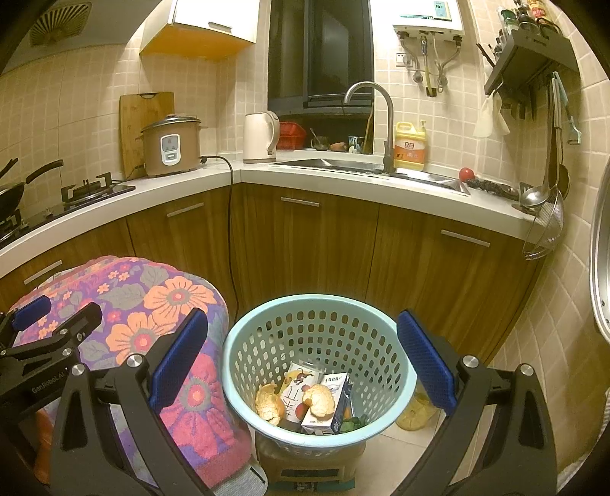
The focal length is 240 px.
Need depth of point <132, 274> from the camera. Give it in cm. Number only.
34.9

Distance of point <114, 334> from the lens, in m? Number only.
0.223

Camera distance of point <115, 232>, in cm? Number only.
48.9

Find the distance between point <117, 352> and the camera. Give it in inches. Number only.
7.8

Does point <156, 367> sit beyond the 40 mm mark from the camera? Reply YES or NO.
YES

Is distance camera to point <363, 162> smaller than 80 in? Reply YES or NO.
YES

